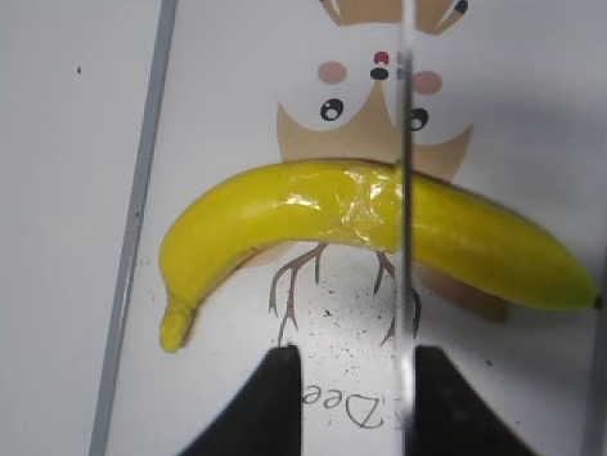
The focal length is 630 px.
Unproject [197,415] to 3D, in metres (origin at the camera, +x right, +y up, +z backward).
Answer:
(-0.048, -0.086, -0.295)

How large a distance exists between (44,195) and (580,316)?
0.842ft

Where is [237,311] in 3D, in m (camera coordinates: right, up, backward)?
(-0.030, -0.038, -0.291)

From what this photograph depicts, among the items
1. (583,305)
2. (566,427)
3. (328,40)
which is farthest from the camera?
(328,40)

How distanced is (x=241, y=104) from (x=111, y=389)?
0.146 metres

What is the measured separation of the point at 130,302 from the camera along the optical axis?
0.999 ft

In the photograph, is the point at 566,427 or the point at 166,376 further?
the point at 166,376

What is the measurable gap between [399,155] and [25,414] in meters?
0.222

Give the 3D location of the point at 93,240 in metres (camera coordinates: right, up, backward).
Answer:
(-0.102, -0.006, -0.316)

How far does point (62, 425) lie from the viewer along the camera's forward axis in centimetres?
31.7

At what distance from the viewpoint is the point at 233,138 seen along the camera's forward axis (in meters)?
0.296

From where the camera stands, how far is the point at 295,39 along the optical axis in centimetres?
29.0

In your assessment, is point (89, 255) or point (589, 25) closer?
point (589, 25)

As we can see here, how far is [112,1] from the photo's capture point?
0.316m

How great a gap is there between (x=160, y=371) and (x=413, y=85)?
6.87 inches

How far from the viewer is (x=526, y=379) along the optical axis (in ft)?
0.857

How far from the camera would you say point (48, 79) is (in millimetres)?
323

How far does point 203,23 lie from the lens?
0.986 feet

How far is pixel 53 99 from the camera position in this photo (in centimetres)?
32.2

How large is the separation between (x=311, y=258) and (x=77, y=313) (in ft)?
0.398

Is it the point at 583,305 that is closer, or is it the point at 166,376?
the point at 583,305

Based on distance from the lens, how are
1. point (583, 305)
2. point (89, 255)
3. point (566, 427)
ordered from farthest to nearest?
1. point (89, 255)
2. point (566, 427)
3. point (583, 305)

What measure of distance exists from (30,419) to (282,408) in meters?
0.271
